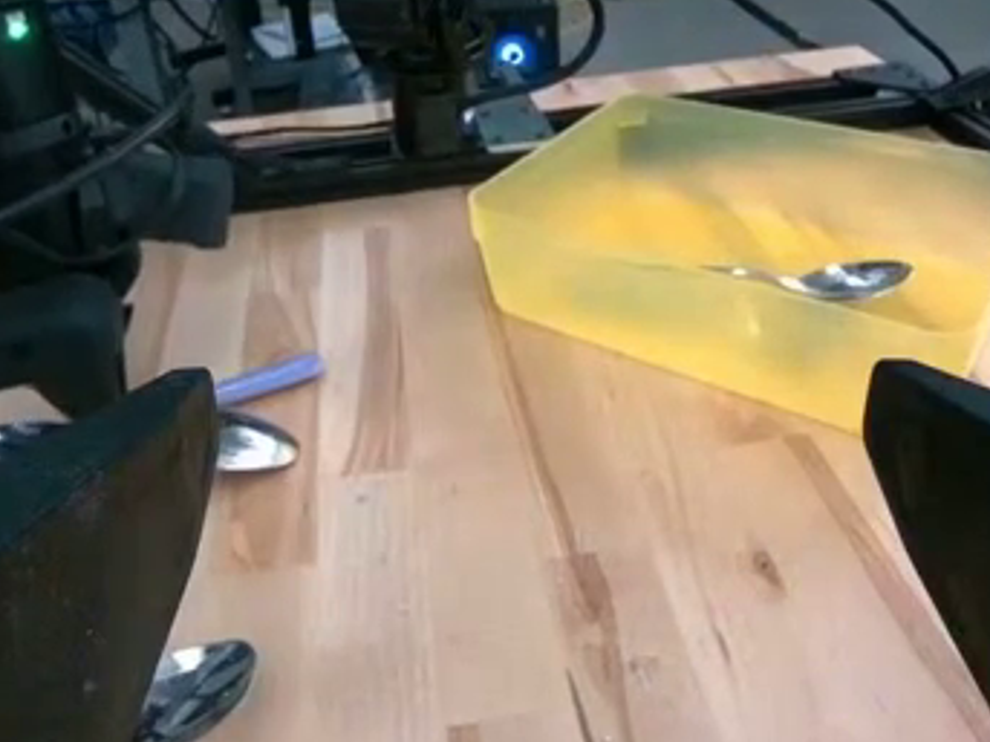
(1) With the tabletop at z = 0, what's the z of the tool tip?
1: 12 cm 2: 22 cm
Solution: 2
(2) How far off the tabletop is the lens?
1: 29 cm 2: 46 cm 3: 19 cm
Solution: 1
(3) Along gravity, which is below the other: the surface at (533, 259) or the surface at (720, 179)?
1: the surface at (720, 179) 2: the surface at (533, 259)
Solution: 1
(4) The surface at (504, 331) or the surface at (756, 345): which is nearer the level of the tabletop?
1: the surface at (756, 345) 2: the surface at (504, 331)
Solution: 2
